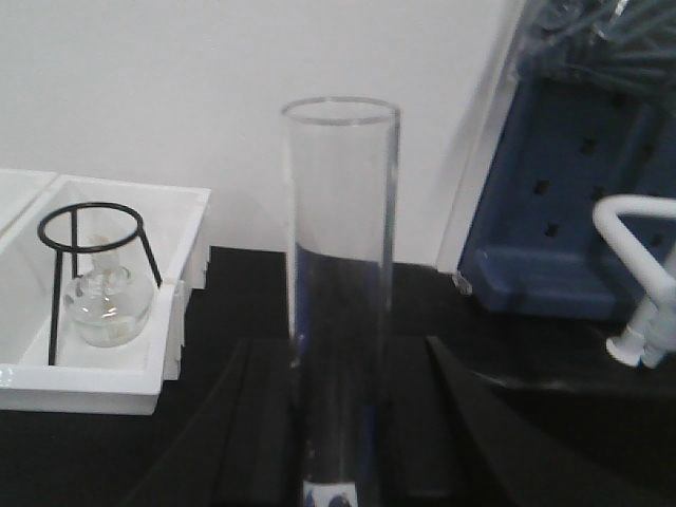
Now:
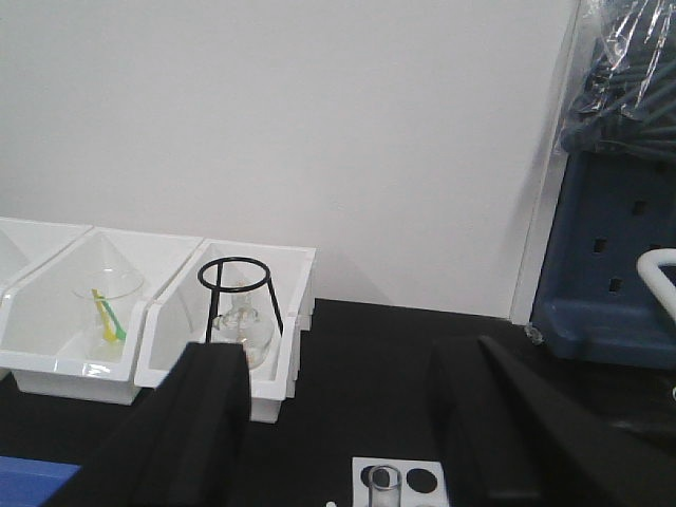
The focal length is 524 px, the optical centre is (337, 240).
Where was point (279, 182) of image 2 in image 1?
[160, 98]
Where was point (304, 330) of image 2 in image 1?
[197, 288]
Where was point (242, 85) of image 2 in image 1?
out of view
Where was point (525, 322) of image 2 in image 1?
[453, 270]
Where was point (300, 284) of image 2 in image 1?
[187, 236]
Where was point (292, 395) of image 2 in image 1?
[175, 377]
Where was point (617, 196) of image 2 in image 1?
[567, 132]
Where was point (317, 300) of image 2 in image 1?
[214, 249]
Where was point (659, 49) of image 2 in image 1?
out of view
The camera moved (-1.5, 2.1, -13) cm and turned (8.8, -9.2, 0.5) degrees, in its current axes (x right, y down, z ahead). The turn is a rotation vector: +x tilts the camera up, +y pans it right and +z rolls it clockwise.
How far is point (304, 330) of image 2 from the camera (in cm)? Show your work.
Match in image 1: (197, 288)
Lens distortion: small
Without the rotation = (197, 288) rotated by (-8.8, 9.2, -0.5) degrees = (283, 369)
Parallax in y = 369 − 330 = 39 px
Pixels from centre = 369 − 240 = 129 px
Depth = (focal length × move down − pixels from centre × move ahead) / parallax = (524 × 2.1 − 129 × (-13)) / 39 = (1100.4 − (-1677)) / 39 = 2777.4 / 39 = 71.2 cm
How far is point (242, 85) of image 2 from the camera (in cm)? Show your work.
Match in image 1: out of view, so can't triangulate
Depth by eye ≈ 68.9 cm
